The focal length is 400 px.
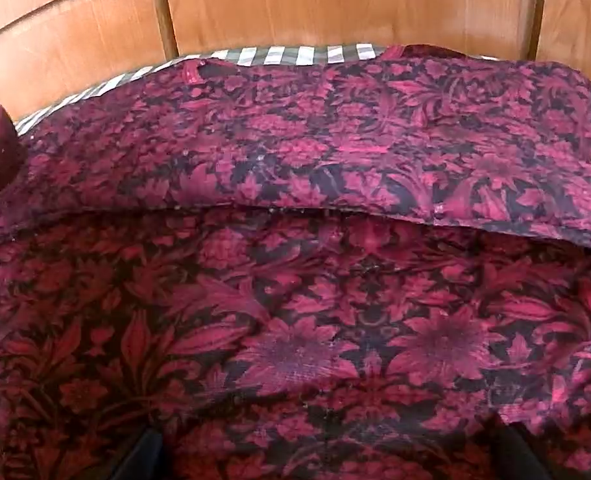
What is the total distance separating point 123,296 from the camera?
0.154m

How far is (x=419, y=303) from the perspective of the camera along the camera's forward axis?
0.435ft

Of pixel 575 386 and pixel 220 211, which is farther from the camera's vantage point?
pixel 220 211

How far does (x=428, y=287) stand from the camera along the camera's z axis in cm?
13.7

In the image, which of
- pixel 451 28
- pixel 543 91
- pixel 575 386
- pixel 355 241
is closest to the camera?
pixel 575 386

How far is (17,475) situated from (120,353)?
2.45 inches

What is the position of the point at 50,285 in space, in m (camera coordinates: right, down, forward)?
(-0.116, 0.016, 0.166)

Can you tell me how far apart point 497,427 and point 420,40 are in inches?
16.22

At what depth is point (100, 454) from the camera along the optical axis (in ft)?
0.348

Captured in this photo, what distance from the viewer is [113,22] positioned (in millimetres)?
386

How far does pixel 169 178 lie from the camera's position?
187 millimetres

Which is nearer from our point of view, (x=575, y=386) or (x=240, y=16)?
(x=575, y=386)

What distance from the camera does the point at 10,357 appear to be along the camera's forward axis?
0.457 ft

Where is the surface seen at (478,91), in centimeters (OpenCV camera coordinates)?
(10.3, -9.2, 21.0)

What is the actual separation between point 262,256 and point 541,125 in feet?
0.556

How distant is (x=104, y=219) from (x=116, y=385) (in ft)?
0.325

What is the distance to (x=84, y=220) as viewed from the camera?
19.7 cm

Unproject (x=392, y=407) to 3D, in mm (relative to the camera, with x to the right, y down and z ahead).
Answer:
(28, 48, 107)

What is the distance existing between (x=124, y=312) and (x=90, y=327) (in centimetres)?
1.6

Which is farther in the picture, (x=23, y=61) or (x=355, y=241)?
(x=23, y=61)

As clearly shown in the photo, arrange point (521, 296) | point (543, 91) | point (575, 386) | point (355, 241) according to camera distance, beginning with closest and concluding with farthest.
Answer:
point (575, 386) < point (521, 296) < point (355, 241) < point (543, 91)

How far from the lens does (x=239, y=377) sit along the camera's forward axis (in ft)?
0.399

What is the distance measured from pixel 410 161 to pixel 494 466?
12.0 cm
